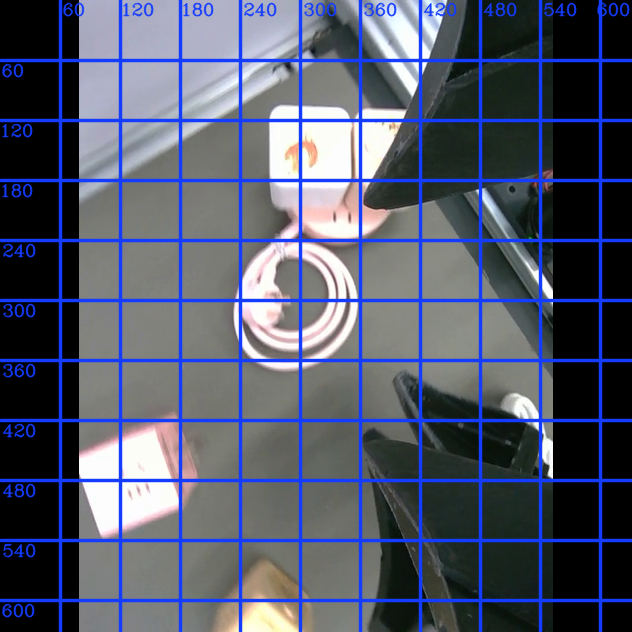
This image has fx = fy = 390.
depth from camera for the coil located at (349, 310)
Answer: 35.2 cm
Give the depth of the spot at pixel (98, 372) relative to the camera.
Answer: 33.1 cm
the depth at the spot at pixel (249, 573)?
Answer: 33.2 cm
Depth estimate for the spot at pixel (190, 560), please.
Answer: 32.8 cm
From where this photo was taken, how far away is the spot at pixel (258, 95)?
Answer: 35.9 cm
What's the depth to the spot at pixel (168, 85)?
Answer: 34.4 cm
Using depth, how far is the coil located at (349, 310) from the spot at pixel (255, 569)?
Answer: 23.8 cm
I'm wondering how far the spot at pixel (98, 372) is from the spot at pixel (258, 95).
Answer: 29.0 cm
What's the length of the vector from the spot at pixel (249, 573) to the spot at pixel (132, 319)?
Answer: 24.3 cm
